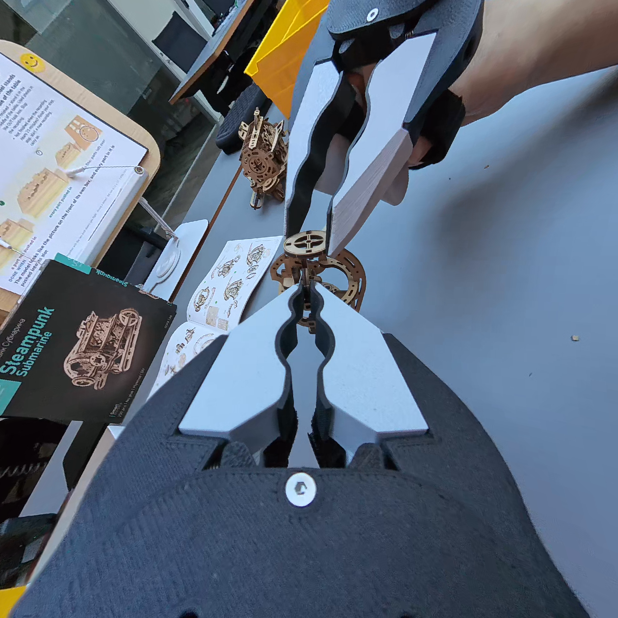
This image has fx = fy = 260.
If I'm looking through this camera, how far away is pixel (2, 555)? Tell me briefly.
Somewhere near 0.388 metres.
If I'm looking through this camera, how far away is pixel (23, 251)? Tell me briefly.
Somewhere near 0.357 metres.
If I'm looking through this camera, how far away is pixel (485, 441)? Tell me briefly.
Somewhere near 0.062 metres.
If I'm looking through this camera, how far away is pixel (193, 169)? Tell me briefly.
Somewhere near 3.839 metres.
